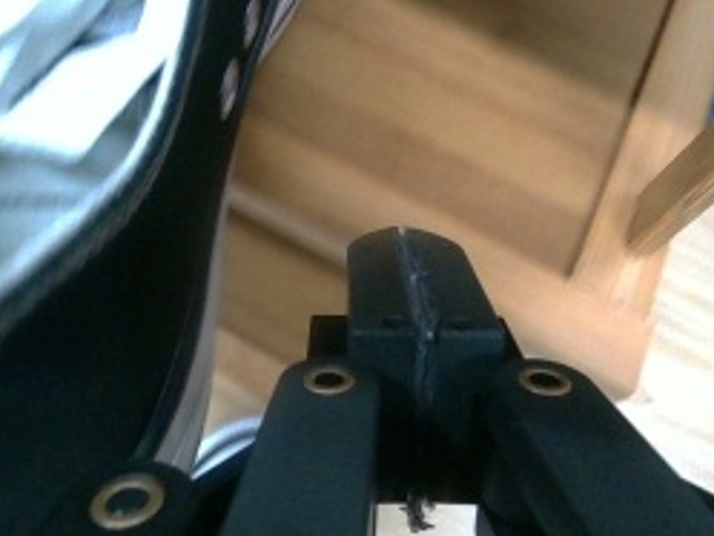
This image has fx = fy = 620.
For this image, is the camera closer to the surface at x=339, y=451 or not, when compared with the surface at x=460, y=253? -> yes
So which is further, the surface at x=586, y=482 or the surface at x=451, y=96? Reply in plain English. -> Farther: the surface at x=451, y=96
Which is nearer to the camera, would you say: the surface at x=414, y=396 or the surface at x=514, y=70? Reply in plain English. -> Pretty sure it's the surface at x=414, y=396.
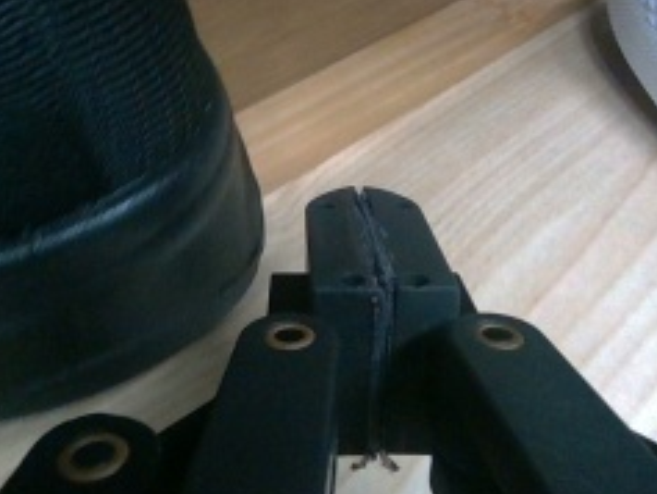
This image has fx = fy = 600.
For this image, is the camera closer to the surface at x=334, y=45 or not, when compared with the surface at x=220, y=212? -> no
So which is further, the surface at x=569, y=203 or the surface at x=62, y=253? Reply in plain English. -> Farther: the surface at x=569, y=203
Which is nearer to the camera, would you say: the surface at x=594, y=301 or the surface at x=508, y=140? Reply in plain English. -> Pretty sure it's the surface at x=594, y=301.
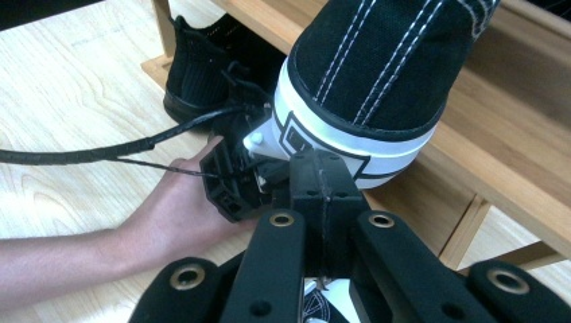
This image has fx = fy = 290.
For this image, is the camera closer to the surface at x=292, y=32 or not, when compared with the surface at x=162, y=108? -> yes
So which is further, the surface at x=119, y=233 or the surface at x=469, y=202? Reply in plain English. -> Farther: the surface at x=469, y=202
Which is nearer to the camera, would you say: the surface at x=213, y=74 or the surface at x=139, y=77? Reply in plain English. -> Pretty sure it's the surface at x=213, y=74.
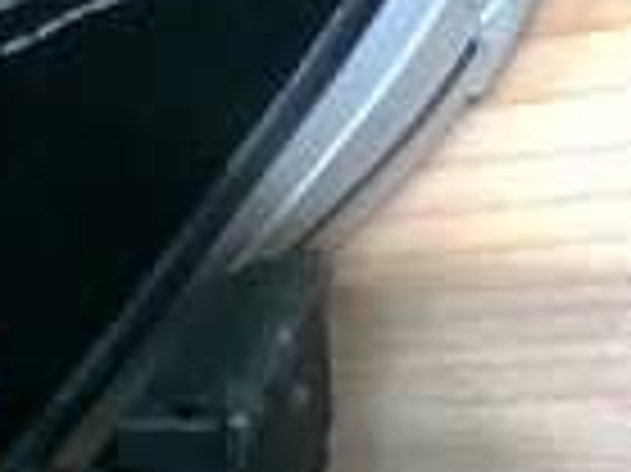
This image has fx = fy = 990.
For this image, is the camera closer to the surface at x=478, y=147 or not, when compared with the surface at x=61, y=419? -> no
So which is further, the surface at x=578, y=419 or the surface at x=115, y=324? Reply in plain English. -> Farther: the surface at x=578, y=419
Which is nearer to the camera, would you say: the surface at x=592, y=283 or the surface at x=233, y=406? Reply in plain English. -> Pretty sure it's the surface at x=233, y=406.
